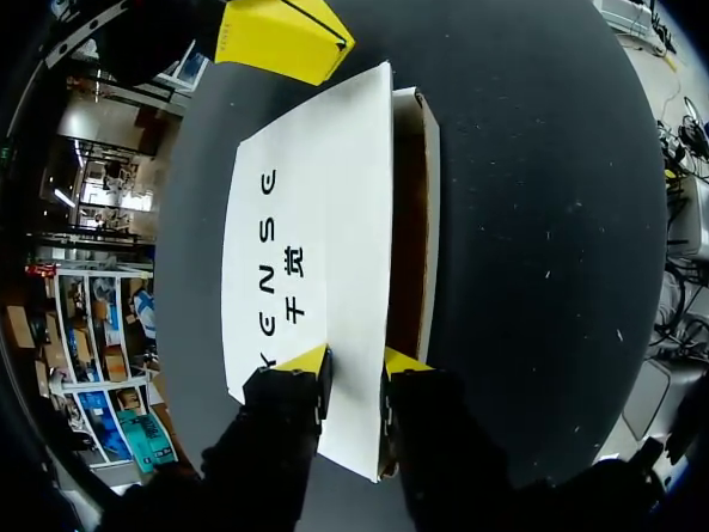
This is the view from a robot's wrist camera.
Compute the depth of pixel (178,118) in camera coordinates.
[A] 232.3 cm [B] 424.7 cm
A
Depth to the white box at (311,215), please.
[A] 7.4 cm [B] 10.9 cm
B
For pixel (181,329) and pixel (493,260), how much farther from the camera is the first?
[A] 204.3 cm [B] 20.3 cm [C] 94.6 cm [D] 43.8 cm
B
How far is pixel (183,197) from where the picture was taken?
[A] 31.2 cm [B] 64.3 cm
A
From the camera, how far is pixel (331,75)?
[A] 42.2 cm [B] 26.2 cm [C] 10.1 cm [D] 16.3 cm
D
How much distance separates the camera from pixel (450,323)?
[A] 1.2 cm [B] 5.5 cm [C] 12.1 cm [D] 2.5 cm
C
How far does the camera sit from pixel (233,375)?
[A] 80.2 cm [B] 47.3 cm [C] 16.4 cm [D] 27.9 cm
C
